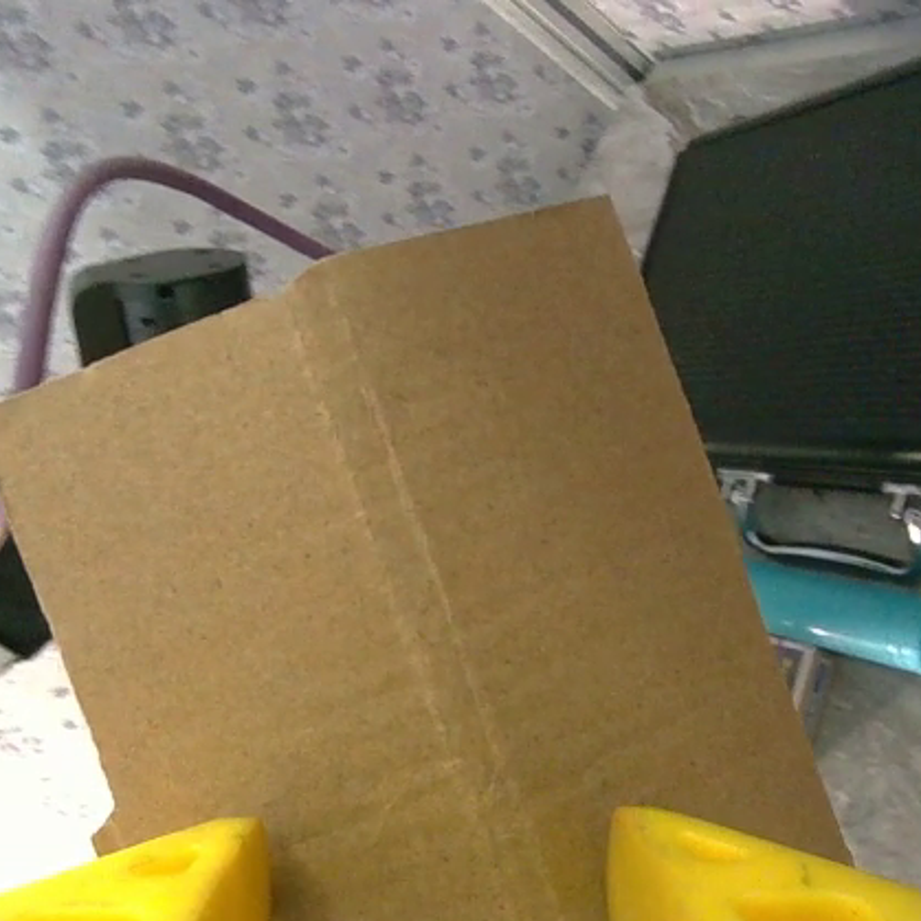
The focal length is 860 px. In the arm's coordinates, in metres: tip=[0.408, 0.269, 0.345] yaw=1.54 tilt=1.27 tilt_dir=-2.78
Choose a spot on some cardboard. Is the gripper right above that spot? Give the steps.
Cardboard: pixel (379, 548)
Spot straight below the gripper: (439, 853)
Offset right in the picture ≈ 0.012 m, ignoring height (the point only appears left of the landing spot because of the viewpoint)
Offset up in the picture ≈ 0.026 m
Picture right, in the arm's axes = (cos(yaw), sin(yaw)) = (cos(1.54), sin(1.54)) = (0.031, 1.000)
Picture up, in the arm's axes = (-sin(yaw), cos(yaw)) = (-1.000, 0.031)
Move = offset right × picture right + offset up × picture up = 0.012 × (0.031, 1.000) + 0.026 × (-1.000, 0.031) = (-0.026, 0.013) m
Goal = tip + move = (0.408, 0.269) + (-0.026, 0.013) = (0.382, 0.282) m
Distance to move = √((-0.026)² + 0.013²) = 0.029 m
Lined up (within 0.02 m)? 0.029 ≥ 0.02, so no
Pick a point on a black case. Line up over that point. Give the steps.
Black case: pixel (889, 262)
Spot straight below the gripper: (439, 853)
Offset right in the picture ≈ 0.022 m
Offset up in the picture ≈ 0.292 m
Picture right, in the arm's axes = (cos(yaw), sin(yaw)) = (cos(1.54), sin(1.54)) = (0.031, 1.000)
Picture up, in the arm's axes = (-sin(yaw), cos(yaw)) = (-1.000, 0.031)
Move = offset right × picture right + offset up × picture up = 0.022 × (0.031, 1.000) + 0.292 × (-1.000, 0.031) = (-0.291, 0.031) m
Goal = tip + move = (0.408, 0.269) + (-0.291, 0.031) = (0.117, 0.300) m
Distance to move = √((-0.291)² + 0.031²) = 0.293 m
Lined up before moving (within 0.02 m)? 0.293 ≥ 0.02, so no
